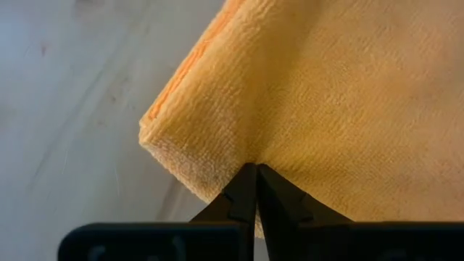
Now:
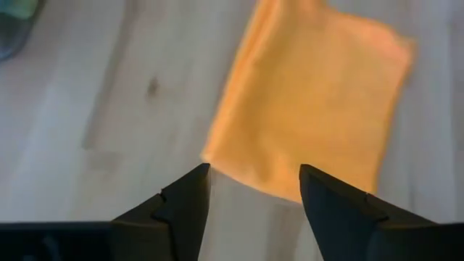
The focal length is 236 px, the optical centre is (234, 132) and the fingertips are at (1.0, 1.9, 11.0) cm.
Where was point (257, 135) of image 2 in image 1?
[271, 126]
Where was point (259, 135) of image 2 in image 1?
[276, 126]
